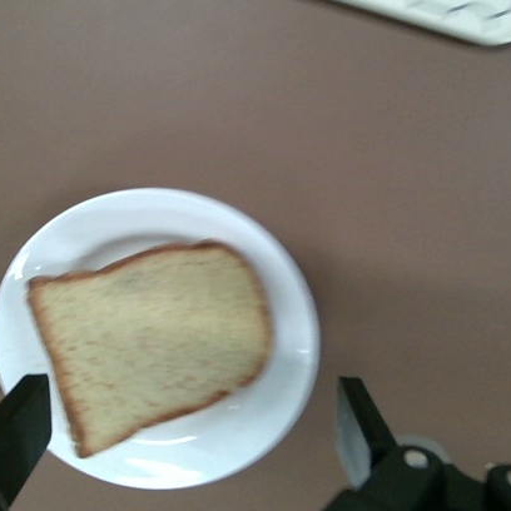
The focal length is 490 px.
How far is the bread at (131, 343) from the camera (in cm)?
31.1
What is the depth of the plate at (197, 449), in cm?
35.5
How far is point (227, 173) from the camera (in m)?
0.349
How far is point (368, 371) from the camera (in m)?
0.376
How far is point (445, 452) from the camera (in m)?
0.388
